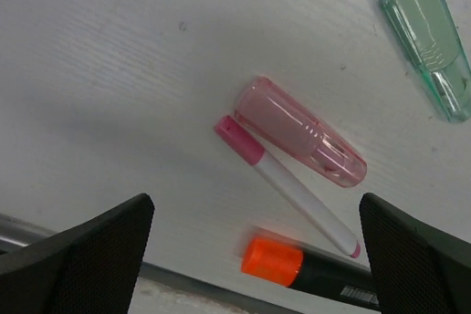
**What left-right shift would put the TCP in line with the green cap located at (428, 41) (cm)?**
right 9.1 centimetres

**Quick one: is the pink cap located at (301, 133) leftward of the tool tip? (yes/no)**
no

**Tell me if the thin pink-and-white pen located at (287, 186) is further right than the fingers. (yes/no)**
yes

**From the fingertips, how far forward (along the gripper axis) is the pink cap located at (301, 133) (cm)?**
5.8 centimetres

